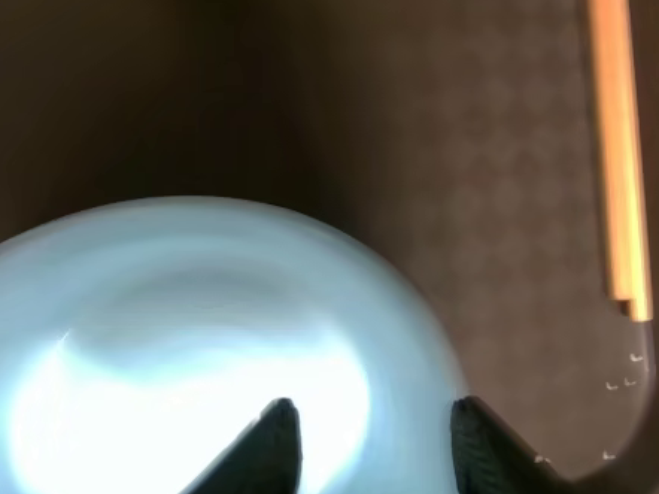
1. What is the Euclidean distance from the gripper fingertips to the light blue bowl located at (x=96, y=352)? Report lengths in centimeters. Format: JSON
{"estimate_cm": 7.2}
